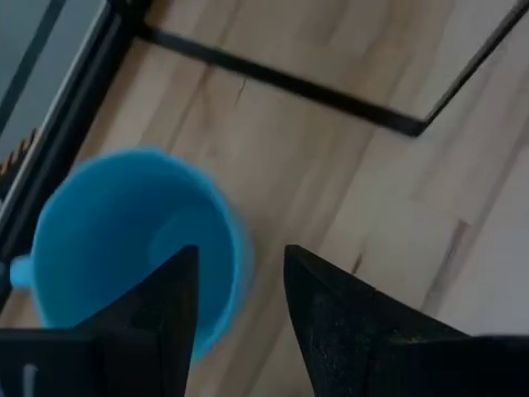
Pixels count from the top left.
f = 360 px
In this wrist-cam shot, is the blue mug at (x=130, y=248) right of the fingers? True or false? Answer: False
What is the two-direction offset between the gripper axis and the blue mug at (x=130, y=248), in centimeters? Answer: Move the gripper 5.4 cm left and 3.1 cm down.
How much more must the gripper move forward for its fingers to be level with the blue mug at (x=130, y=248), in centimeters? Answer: 7.0 cm ahead.
